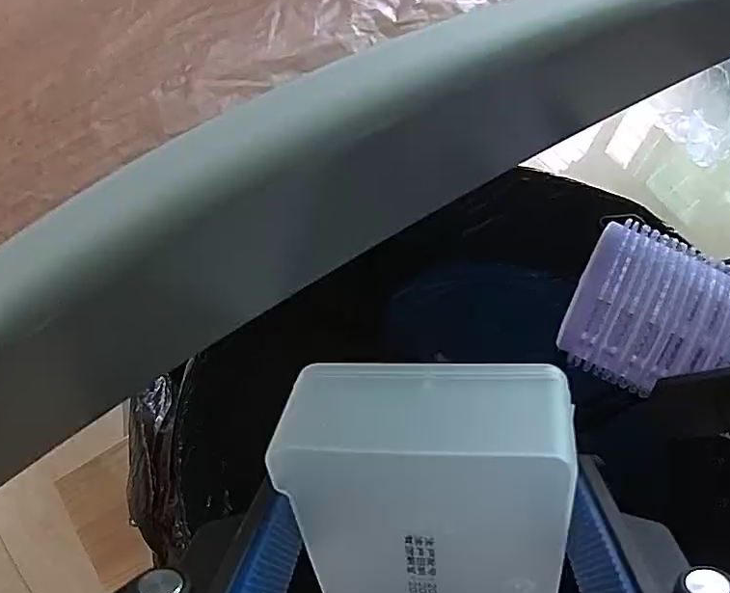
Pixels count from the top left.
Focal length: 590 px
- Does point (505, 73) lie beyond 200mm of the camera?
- No
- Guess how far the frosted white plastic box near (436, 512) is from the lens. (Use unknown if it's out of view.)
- Depth: 92mm.
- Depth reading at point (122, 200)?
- About 64mm.
